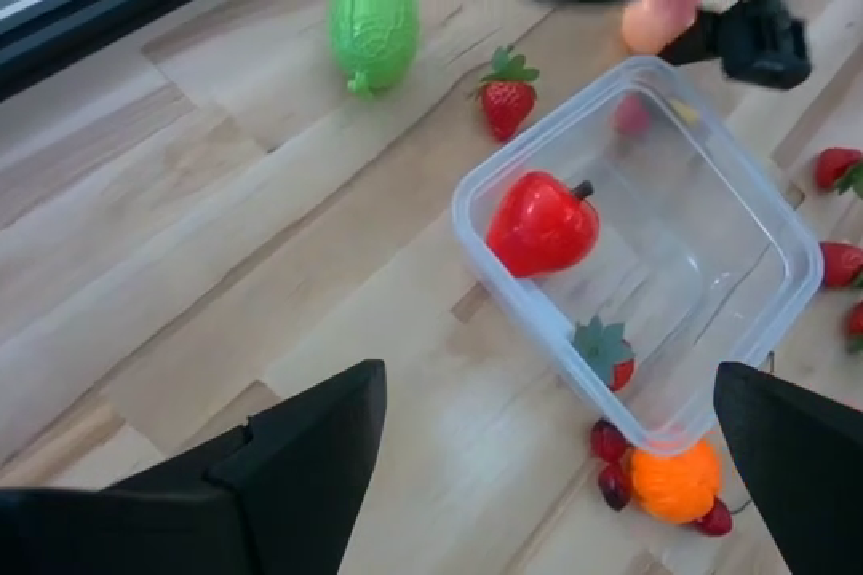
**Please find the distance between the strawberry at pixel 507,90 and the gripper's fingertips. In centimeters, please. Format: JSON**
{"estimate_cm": 24.8}

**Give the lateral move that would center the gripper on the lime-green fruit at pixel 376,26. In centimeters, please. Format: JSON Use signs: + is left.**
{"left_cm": 8.1}

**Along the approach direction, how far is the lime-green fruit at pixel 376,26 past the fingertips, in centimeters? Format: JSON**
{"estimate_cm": 21.5}

